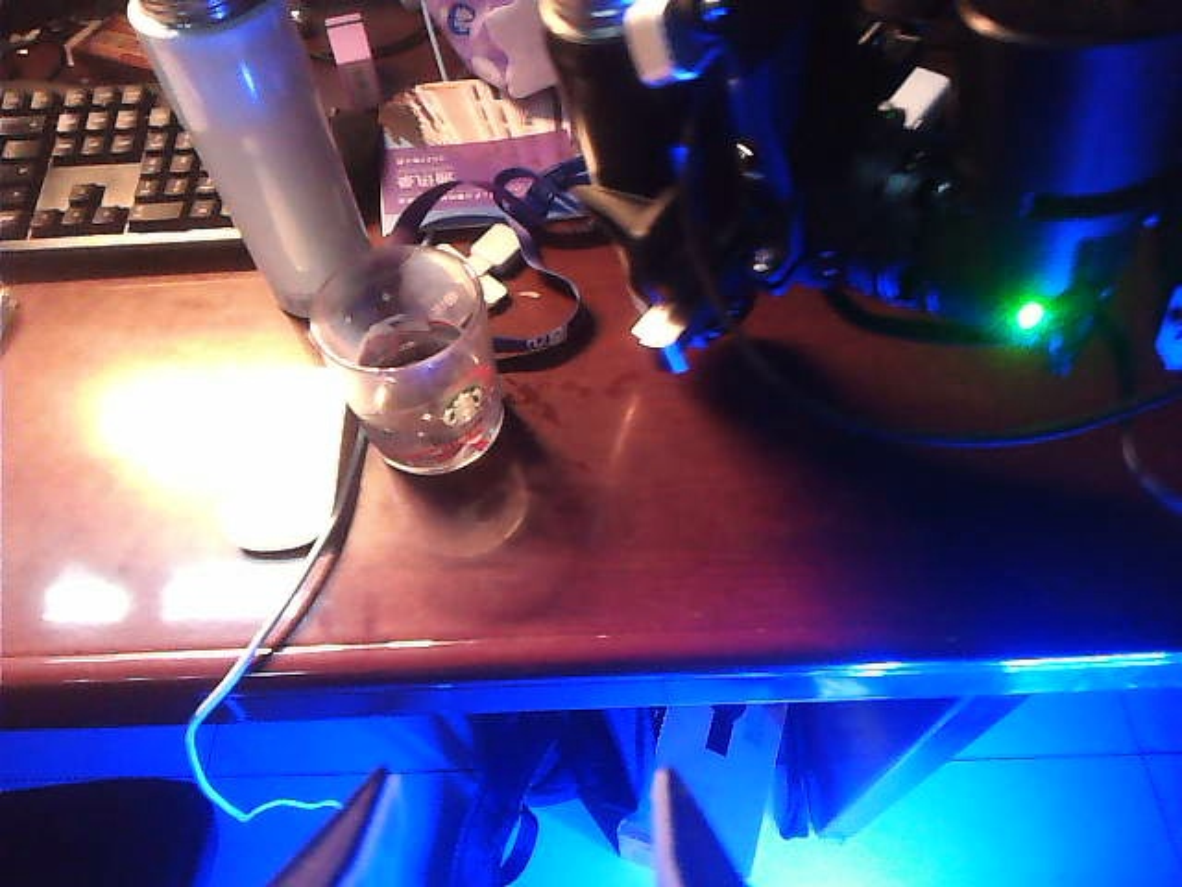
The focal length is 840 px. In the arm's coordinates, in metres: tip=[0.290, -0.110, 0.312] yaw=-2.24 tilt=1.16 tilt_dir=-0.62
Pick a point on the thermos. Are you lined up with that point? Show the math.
Thermos: at (608, 128)
Going straight down, the gripper lands: below the image
Error right in the image ≈ -0.002 m
Error up in the image ≈ 0.251 m
Image right, in the arm's axes = (cos(yaw), sin(yaw)) = (cos(-2.24), sin(-2.24)) = (-0.620, -0.784)
Image up, in the arm's axes = (-sin(yaw), cos(yaw)) = (0.784, -0.620)
Move = error right * image right + error up * image up = -0.002 * (-0.620, -0.784) + 0.251 * (0.784, -0.620) = (0.198, -0.154) m
Goal = tip + move = (0.290, -0.110) + (0.198, -0.154) = (0.488, -0.264) m
Distance to move = sqrt(0.198^2 + (-0.154)^2) = 0.251 m
Lined up (within 0.02 m)? 0.251 >= 0.02, so no
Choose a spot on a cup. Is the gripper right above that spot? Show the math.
Cup: at (412, 363)
Going straight down, the gripper lands: below the image
Error right in the image ≈ -0.103 m
Error up in the image ≈ 0.241 m
Image right, in the arm's axes = (cos(yaw), sin(yaw)) = (cos(-2.24), sin(-2.24)) = (-0.620, -0.784)
Image up, in the arm's axes = (-sin(yaw), cos(yaw)) = (0.784, -0.620)
Move = error right * image right + error up * image up = -0.103 * (-0.620, -0.784) + 0.241 * (0.784, -0.620) = (0.253, -0.069) m
Goal = tip + move = (0.290, -0.110) + (0.253, -0.069) = (0.543, -0.179) m
Distance to move = sqrt(0.253^2 + (-0.069)^2) = 0.262 m
Lined up (within 0.02 m)? 0.262 >= 0.02, so no
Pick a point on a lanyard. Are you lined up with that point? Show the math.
Lanyard: at (527, 298)
Going straight down, the gripper lands: below the image
Error right in the image ≈ -0.067 m
Error up in the image ≈ 0.351 m
Image right, in the arm's axes = (cos(yaw), sin(yaw)) = (cos(-2.24), sin(-2.24)) = (-0.620, -0.784)
Image up, in the arm's axes = (-sin(yaw), cos(yaw)) = (0.784, -0.620)
Move = error right * image right + error up * image up = -0.067 * (-0.620, -0.784) + 0.351 * (0.784, -0.620) = (0.317, -0.165) m
Goal = tip + move = (0.290, -0.110) + (0.317, -0.165) = (0.607, -0.275) m
Distance to move = sqrt(0.317^2 + (-0.165)^2) = 0.357 m
Lined up (within 0.02 m)? 0.357 >= 0.02, so no
